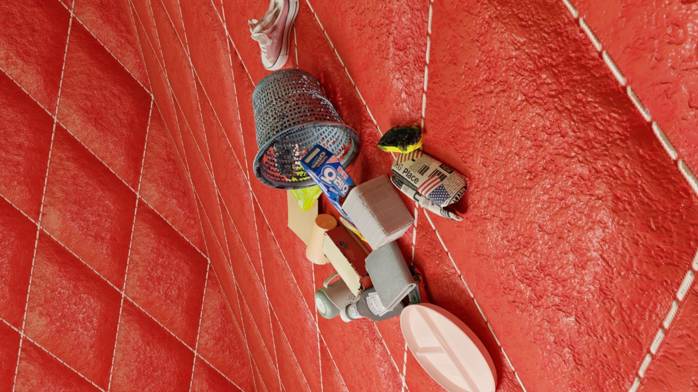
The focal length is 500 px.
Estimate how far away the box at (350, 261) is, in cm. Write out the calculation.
Opposite edges: (330, 229), (372, 286)
Physical span ≈ 17.1 cm
Span in the image = √((372 − 330)² + (286 − 229)²) = 71 px
Depth = focal length × physical span ÷ span in the image = 500 × 17.1 ÷ 71 = 120.4 cm
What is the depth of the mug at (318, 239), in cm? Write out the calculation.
Opposite edges: (326, 214), (315, 264)
Physical span ≈ 13.4 cm
Span in the image = √((326 − 315)² + (264 − 214)²) = 51 px
Depth = focal length × physical span ÷ span in the image = 500 × 13.4 ÷ 51 = 131.4 cm
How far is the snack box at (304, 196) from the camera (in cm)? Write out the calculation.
Opposite edges: (297, 202), (321, 189)
Physical span ≈ 6.8 cm
Span in the image = √((321 − 297)² + (202 − 189)²) = 27 px
Depth = focal length × physical span ÷ span in the image = 500 × 6.8 ÷ 27 = 125.9 cm
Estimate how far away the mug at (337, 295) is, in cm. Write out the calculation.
Opposite edges: (317, 310), (346, 285)
Physical span ≈ 10.0 cm
Span in the image = √((346 − 317)² + (310 − 285)²) = 38 px
Depth = focal length × physical span ÷ span in the image = 500 × 10.0 ÷ 38 = 131.6 cm
